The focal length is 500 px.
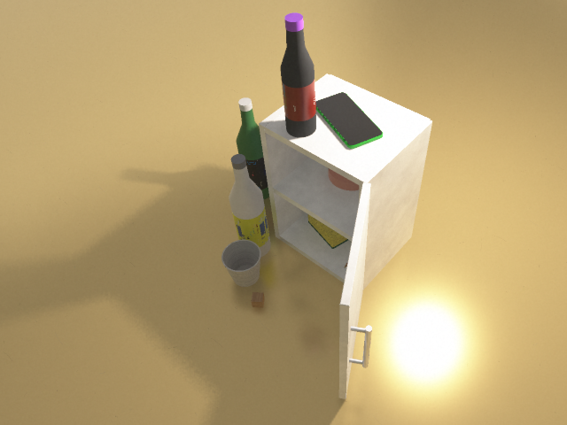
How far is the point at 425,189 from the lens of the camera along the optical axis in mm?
1356

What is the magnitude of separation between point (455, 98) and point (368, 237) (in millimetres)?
805

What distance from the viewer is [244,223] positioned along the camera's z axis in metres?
1.152

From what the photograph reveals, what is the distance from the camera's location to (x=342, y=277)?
3.863 ft

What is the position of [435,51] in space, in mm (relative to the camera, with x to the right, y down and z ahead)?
(542, -574, 1782)

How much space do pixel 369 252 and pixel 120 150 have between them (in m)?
0.877

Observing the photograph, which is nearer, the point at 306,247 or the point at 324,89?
the point at 324,89

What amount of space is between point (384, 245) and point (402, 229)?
0.079 m

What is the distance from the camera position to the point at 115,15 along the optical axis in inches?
83.63

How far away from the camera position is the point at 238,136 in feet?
4.083

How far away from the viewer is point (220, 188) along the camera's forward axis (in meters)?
1.422

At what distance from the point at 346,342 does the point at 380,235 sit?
321 millimetres

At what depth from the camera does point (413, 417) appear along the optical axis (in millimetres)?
973

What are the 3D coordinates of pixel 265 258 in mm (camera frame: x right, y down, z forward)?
(-45, 113, 1251)

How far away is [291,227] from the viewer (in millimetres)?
1287

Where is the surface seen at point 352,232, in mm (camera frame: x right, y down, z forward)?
(142, 41, 1039)

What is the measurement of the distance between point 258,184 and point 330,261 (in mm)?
289

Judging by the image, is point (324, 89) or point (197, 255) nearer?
point (324, 89)

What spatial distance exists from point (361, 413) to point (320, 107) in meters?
0.613

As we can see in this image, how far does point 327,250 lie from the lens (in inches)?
48.53
